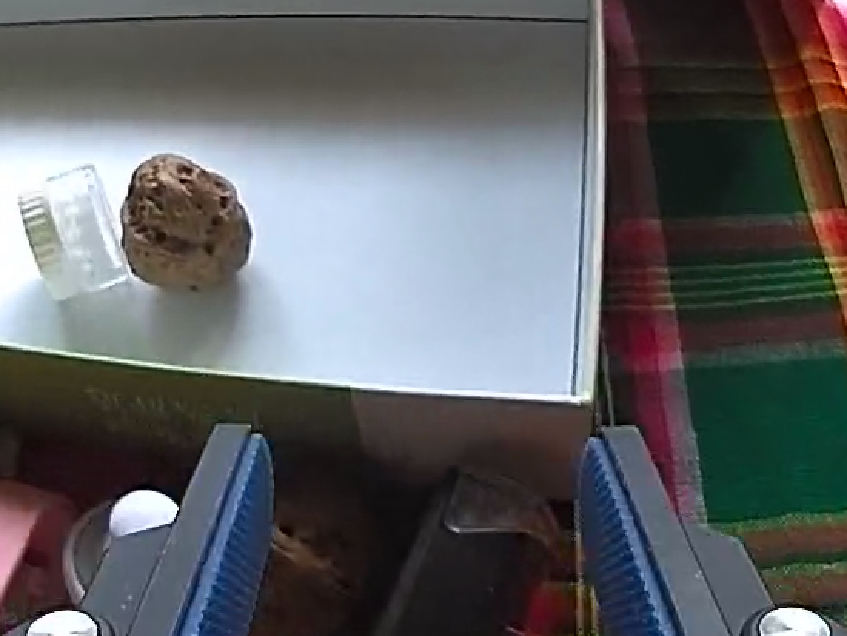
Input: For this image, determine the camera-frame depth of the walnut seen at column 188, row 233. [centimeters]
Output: 18.9
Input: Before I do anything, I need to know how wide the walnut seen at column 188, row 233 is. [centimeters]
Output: 2.7
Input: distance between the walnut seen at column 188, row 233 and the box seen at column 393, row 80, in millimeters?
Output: 83
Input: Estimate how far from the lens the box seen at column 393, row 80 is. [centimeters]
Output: 25.0
